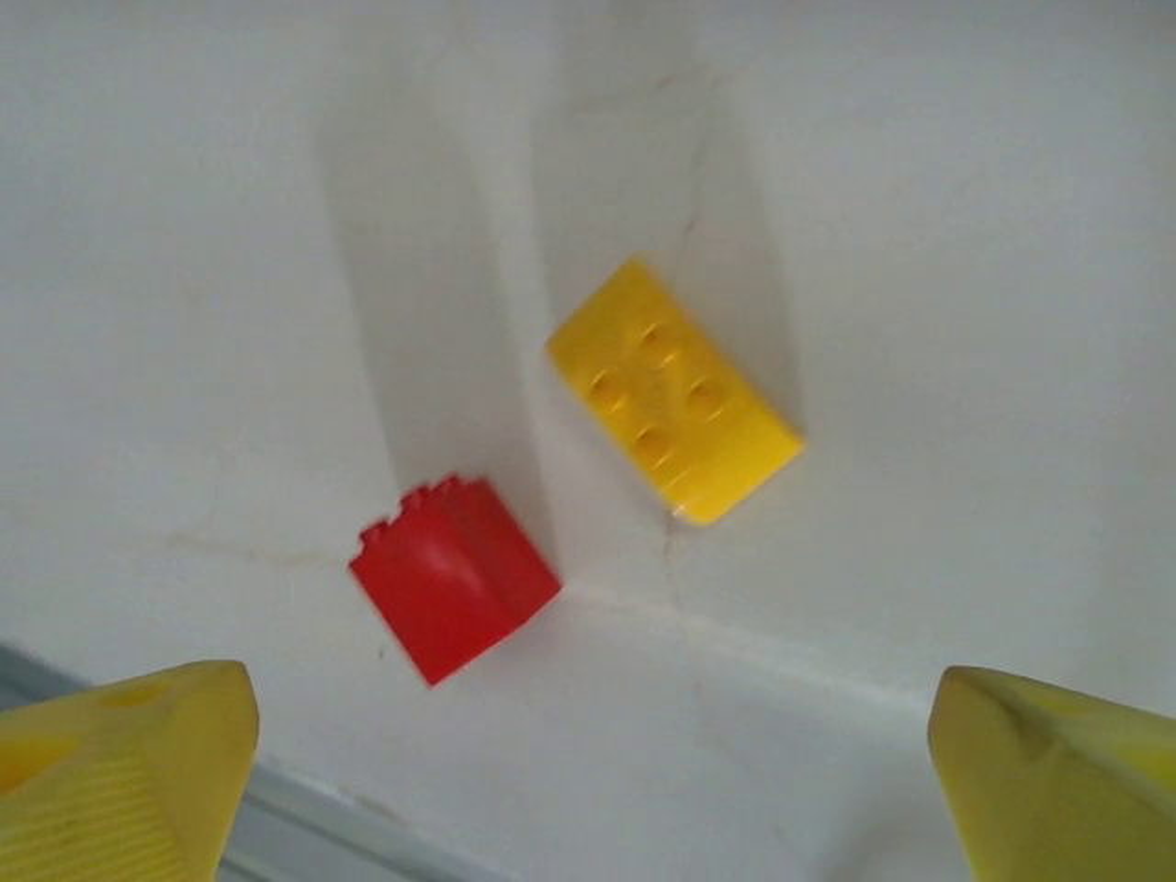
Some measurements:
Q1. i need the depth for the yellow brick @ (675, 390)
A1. 16.3 cm

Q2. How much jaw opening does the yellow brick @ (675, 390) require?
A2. 3.1 cm

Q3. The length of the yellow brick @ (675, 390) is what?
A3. 6.0 cm

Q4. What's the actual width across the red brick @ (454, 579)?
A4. 4.2 cm

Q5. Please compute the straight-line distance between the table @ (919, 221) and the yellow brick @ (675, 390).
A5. 6.7 cm

